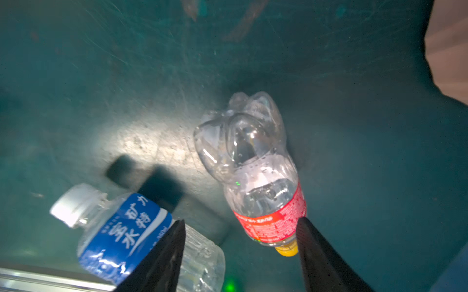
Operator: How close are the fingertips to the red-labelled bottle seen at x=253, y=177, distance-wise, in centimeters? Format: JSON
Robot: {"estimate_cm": 3.1}
